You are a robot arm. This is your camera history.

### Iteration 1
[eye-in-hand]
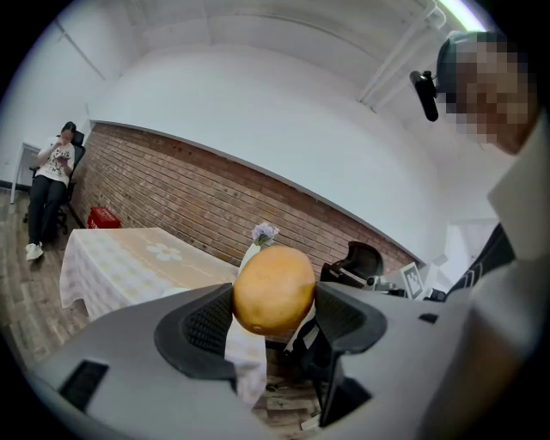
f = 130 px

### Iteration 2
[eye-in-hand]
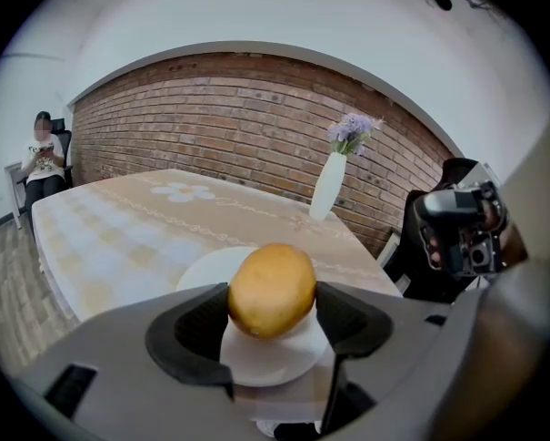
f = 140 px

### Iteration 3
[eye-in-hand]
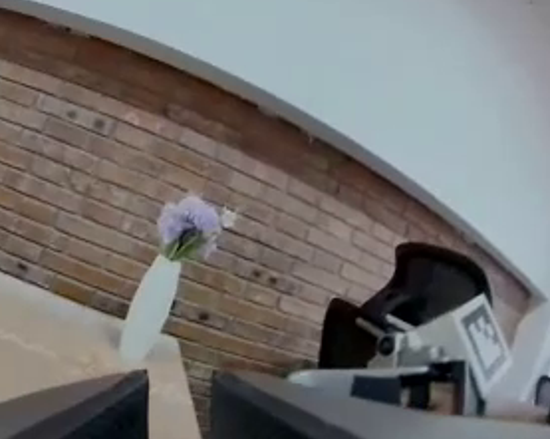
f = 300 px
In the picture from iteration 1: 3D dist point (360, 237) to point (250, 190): 42.8 inches
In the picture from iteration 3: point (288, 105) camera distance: 32.8 inches
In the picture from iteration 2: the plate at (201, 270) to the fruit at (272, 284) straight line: 4.2 inches
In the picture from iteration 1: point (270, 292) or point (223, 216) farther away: point (223, 216)
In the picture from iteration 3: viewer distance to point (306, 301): 40.6 inches
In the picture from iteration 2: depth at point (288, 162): 26.5 inches
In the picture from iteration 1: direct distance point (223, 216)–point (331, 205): 33.9 inches
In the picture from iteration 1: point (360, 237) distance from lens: 43.6 inches
